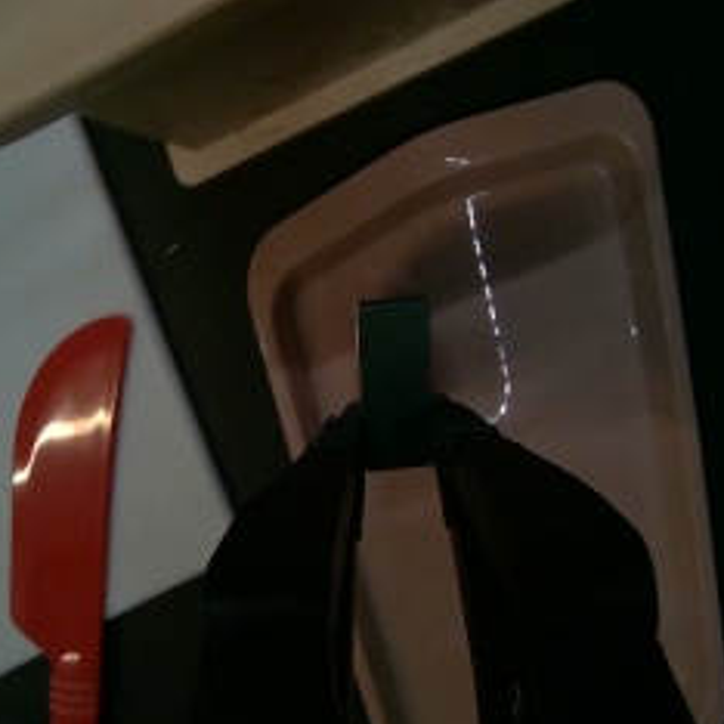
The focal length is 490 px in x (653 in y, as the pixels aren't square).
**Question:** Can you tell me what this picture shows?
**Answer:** A dark gripper holds a small dark green block over a pinkish tray, with a red plastic knife lying to the left on a pale surface.

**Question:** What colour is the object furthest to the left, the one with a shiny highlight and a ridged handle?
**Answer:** Red

**Question:** Give the 3D distance separating the red knife seen at x=69, y=468 and point x=236, y=326. (in mm) Tell me briefly.
**Answer:** My estimate is 81 mm.

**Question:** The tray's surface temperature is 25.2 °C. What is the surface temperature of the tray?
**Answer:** The tray's surface temperature is 25.2 °C.

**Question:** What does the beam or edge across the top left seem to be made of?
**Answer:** Light wood

**Question:** How far away from the viewer does point x=168, y=487 sit in mm? Tell me briefly.
**Answer:** Roughly 198 mm from the viewpoint.

**Question:** So how far away from us is the pink tray seen at x=592, y=252 in this picture in mm? Tell me briefly.
**Answer:** Depth: 177 mm.

